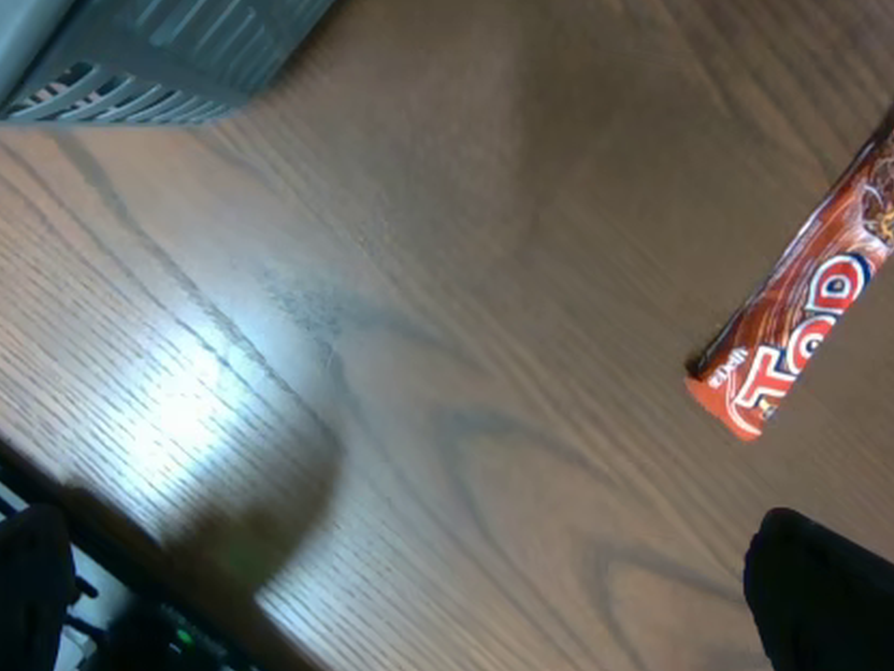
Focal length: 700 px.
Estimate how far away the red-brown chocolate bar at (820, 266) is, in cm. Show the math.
Actual size ≈ 4.0 cm
Opposite edges: (792, 244), (857, 296)
Size in the image = √((857 - 792)² + (296 - 244)²) = 83 px
Depth = focal length · actual size / size in the image = 700 · 4.0 / 83 = 33.7 cm
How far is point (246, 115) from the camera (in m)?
0.362
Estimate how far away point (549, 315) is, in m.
0.372
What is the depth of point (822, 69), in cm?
35.6
